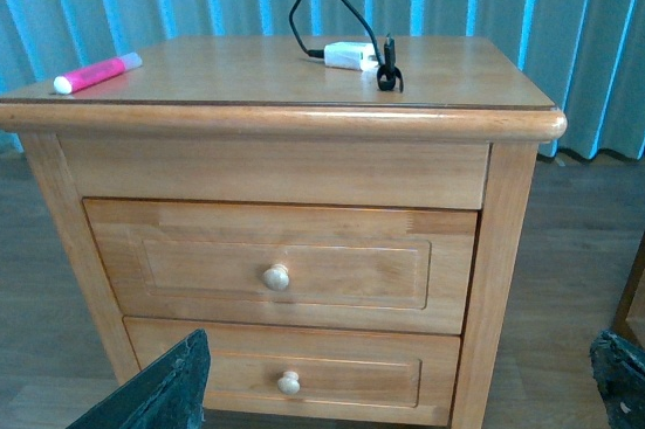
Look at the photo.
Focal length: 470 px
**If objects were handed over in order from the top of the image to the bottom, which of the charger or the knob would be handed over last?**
The knob

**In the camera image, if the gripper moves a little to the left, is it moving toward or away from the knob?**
Toward

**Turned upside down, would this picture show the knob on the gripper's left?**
No

